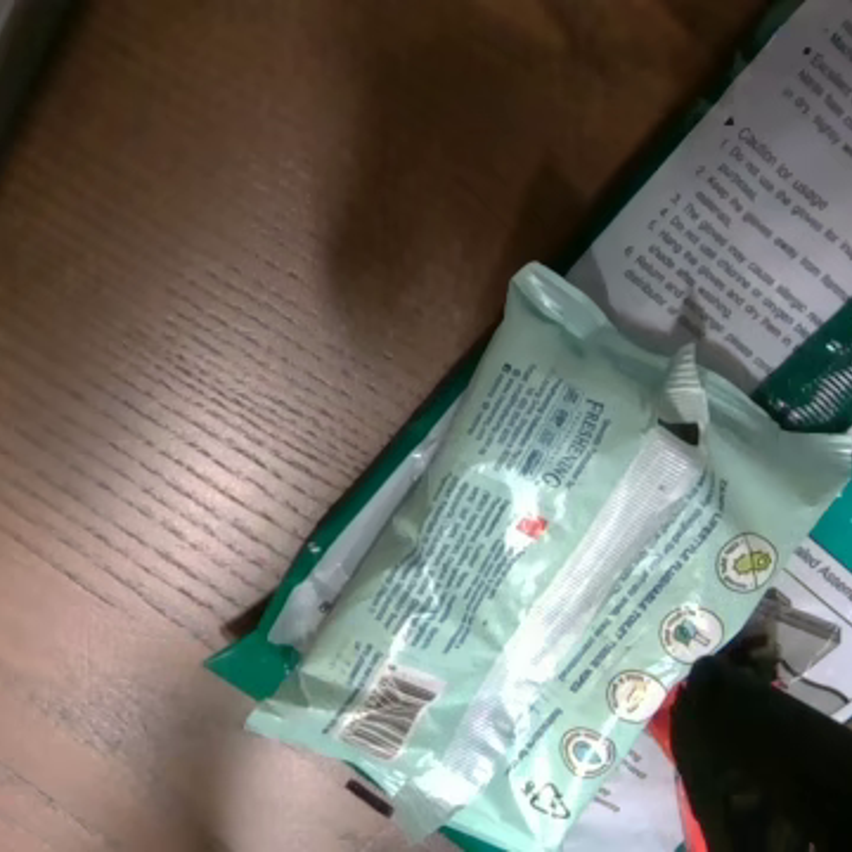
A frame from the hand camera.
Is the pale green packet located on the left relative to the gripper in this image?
No.
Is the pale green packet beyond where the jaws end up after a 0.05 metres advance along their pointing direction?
Yes.
